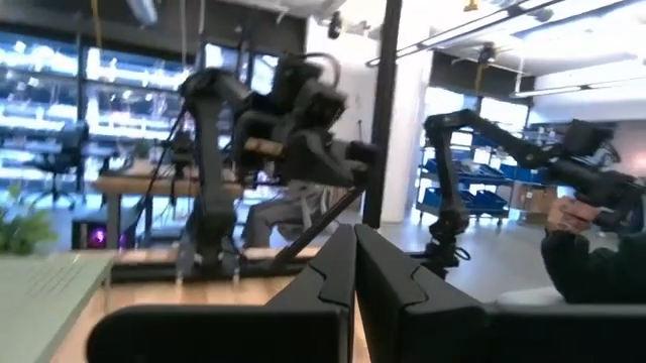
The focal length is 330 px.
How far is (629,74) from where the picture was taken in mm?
4022

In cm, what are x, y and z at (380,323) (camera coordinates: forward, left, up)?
(7.4, -1.2, -3.2)

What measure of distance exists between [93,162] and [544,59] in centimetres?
601.6

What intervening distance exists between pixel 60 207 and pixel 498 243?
216.41 inches

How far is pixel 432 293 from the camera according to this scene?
6.2cm

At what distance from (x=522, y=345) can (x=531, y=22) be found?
448.1 centimetres

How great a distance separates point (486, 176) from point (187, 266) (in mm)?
5069

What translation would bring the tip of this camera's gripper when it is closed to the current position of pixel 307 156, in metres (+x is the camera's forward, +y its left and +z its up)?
(0.272, 0.031, 0.051)

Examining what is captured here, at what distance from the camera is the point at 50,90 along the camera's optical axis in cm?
378.6

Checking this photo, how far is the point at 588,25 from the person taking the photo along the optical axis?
11.590 ft

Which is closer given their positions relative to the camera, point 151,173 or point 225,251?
point 225,251

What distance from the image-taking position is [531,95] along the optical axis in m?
4.776

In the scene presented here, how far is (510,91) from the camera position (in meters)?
4.916

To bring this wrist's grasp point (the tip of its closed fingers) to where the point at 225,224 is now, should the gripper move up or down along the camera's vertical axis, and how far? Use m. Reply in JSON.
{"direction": "down", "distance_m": 0.063}

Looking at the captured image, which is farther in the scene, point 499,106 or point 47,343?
point 499,106

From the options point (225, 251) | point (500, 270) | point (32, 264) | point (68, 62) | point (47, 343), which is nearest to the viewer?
point (47, 343)

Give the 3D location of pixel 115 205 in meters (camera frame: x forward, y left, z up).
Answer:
(1.860, 1.203, -0.119)

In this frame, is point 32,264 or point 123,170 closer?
point 32,264

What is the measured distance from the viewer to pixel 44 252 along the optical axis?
0.554 m

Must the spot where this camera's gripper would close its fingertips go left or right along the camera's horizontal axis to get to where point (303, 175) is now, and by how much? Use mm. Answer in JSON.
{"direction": "left", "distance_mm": 35}

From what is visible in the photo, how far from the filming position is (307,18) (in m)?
4.295

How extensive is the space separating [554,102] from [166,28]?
5351 mm

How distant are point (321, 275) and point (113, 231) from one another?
7.228 ft

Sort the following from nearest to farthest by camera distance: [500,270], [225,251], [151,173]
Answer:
[225,251] → [151,173] → [500,270]

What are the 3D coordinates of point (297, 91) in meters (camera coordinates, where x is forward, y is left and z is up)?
(0.411, 0.035, 0.117)

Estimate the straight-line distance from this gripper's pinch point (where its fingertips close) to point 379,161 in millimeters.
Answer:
701

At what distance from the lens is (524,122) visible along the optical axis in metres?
4.900
